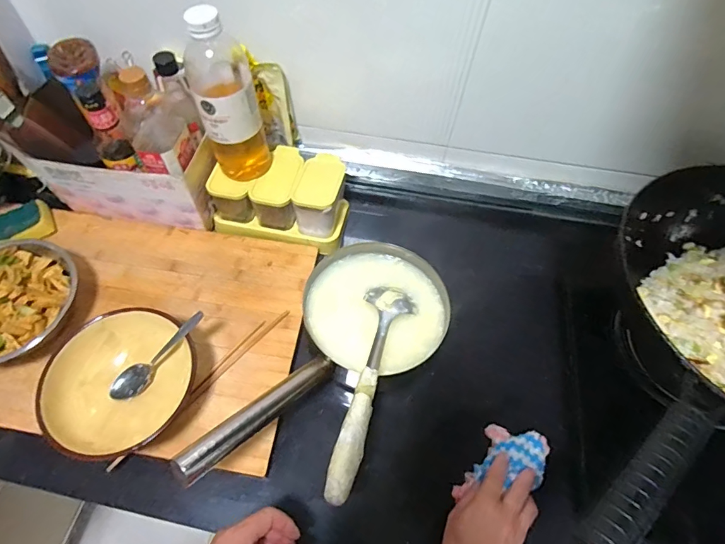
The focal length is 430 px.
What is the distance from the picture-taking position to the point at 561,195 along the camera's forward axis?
0.726 m

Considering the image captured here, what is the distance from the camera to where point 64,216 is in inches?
26.58

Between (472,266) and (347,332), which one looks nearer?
(347,332)

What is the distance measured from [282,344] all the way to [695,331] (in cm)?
48.4

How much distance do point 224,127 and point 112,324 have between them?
0.296 meters

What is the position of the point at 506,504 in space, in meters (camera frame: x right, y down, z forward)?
(0.155, 0.253, 0.482)

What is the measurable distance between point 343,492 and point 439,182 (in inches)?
20.32

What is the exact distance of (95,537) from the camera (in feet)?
3.551

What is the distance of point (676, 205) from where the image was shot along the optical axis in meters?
0.547

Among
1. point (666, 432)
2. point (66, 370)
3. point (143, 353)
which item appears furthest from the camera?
point (143, 353)

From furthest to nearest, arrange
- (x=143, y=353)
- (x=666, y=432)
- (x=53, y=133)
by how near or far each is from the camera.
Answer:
(x=53, y=133), (x=143, y=353), (x=666, y=432)

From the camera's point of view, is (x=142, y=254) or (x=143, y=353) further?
(x=142, y=254)

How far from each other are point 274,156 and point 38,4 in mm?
388

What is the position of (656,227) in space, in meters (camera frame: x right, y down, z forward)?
(0.357, -0.055, 0.544)

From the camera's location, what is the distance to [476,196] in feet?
2.473

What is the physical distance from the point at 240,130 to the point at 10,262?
376mm

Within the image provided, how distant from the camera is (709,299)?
0.501 metres

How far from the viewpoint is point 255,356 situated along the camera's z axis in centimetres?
58.9

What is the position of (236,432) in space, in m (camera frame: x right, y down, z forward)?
(-0.134, 0.169, 0.448)

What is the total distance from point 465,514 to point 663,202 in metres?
0.433

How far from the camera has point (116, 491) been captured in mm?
496

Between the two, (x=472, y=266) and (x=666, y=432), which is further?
(x=472, y=266)

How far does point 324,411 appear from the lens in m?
0.578
